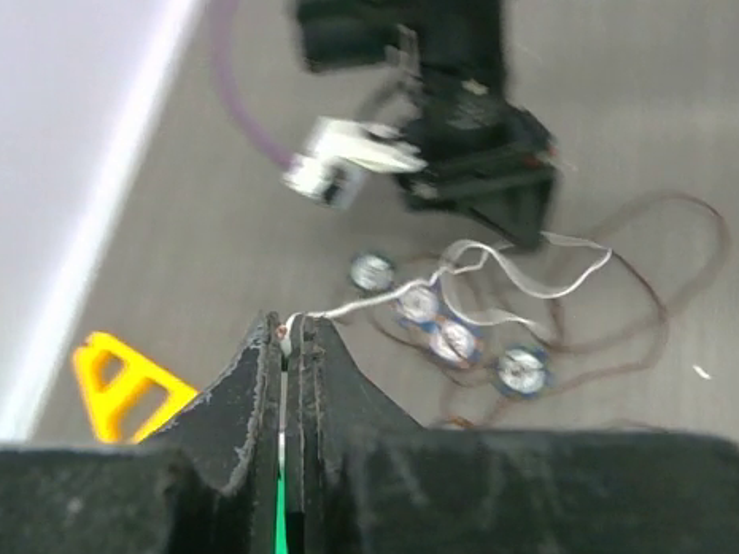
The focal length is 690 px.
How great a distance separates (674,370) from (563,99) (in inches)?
8.91

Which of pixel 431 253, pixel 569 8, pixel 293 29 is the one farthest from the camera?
pixel 293 29

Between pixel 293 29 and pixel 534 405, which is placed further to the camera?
pixel 293 29

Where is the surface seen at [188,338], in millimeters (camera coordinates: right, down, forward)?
(-156, 53, 581)

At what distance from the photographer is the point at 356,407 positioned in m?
0.092

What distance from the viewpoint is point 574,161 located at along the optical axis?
21.05 inches

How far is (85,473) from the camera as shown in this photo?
32 millimetres

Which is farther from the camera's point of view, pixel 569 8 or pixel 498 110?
pixel 569 8

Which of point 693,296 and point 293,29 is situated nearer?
point 693,296

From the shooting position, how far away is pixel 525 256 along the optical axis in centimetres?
51.9

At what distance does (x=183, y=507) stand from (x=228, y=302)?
55.9 centimetres

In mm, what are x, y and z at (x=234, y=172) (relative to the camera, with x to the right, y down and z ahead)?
(-127, -98, 630)

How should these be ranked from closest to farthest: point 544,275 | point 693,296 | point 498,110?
point 498,110
point 693,296
point 544,275

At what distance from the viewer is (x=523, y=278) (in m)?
0.514

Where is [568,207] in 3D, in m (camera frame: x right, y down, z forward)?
(0.146, -0.053, 0.523)

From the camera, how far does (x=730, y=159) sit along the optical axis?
501mm

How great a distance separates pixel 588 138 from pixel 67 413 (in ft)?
1.617

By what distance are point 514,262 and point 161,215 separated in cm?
33.1

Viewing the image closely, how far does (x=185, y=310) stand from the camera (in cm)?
59.2

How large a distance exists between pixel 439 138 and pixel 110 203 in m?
0.390

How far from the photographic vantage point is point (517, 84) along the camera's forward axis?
57.4cm

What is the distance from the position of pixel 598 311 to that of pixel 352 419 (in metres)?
0.433

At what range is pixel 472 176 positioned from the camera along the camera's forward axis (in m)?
0.436
